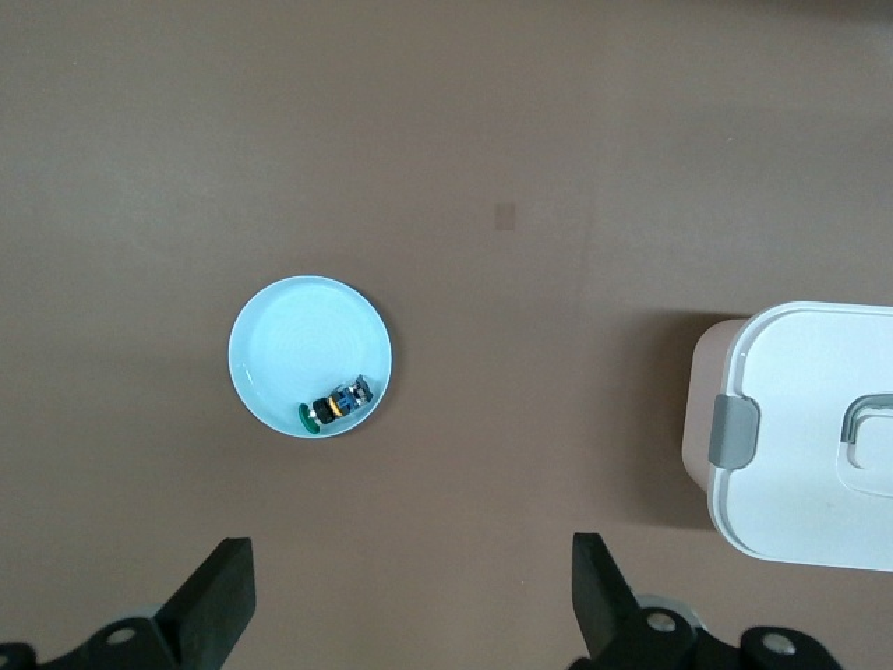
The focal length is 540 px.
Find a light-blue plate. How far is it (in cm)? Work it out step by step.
Position in the image: (309, 334)
Edges: (229, 357), (391, 357)
Apparent size = 391 − 229 = 162 px
Actual size ≈ 18.4 cm
Depth = focal length × actual size ÷ apparent size = 540 × 18.4 ÷ 162 = 61.3 cm
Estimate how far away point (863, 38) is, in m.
0.582
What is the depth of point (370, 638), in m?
0.660
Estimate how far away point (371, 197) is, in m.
0.604
